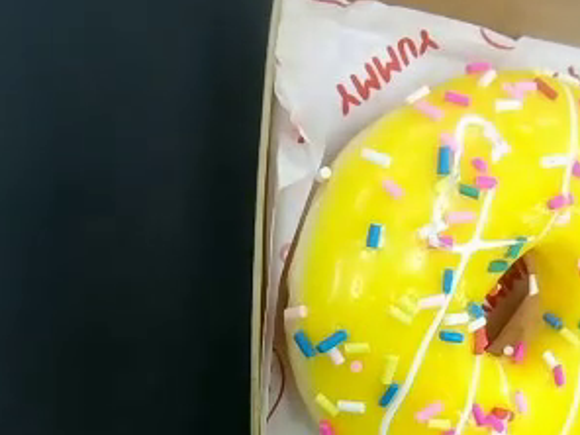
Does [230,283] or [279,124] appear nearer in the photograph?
[279,124]

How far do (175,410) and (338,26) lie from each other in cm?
11.4

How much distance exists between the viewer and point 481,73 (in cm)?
13.5

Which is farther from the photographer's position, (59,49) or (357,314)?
(59,49)

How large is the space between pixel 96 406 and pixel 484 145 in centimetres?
12.8

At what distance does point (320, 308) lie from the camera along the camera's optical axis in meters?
0.13

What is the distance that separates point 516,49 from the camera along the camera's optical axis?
15.7 centimetres

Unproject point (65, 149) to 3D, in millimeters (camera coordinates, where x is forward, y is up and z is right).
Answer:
(185, 19, -60)

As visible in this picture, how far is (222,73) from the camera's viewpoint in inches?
7.53

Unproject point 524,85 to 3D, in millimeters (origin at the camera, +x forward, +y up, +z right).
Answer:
(132, 27, 45)

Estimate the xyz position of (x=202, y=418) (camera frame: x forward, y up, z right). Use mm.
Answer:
(194, -56, -25)

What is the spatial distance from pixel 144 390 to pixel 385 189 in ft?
0.33

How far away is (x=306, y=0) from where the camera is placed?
0.459 ft

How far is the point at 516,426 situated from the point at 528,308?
0.03m

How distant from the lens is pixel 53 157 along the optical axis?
0.18 metres

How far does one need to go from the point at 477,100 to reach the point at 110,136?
101 mm

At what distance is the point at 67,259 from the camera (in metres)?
0.19

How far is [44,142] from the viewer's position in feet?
0.60

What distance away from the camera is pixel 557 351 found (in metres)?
0.14

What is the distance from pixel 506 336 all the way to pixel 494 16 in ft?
0.23
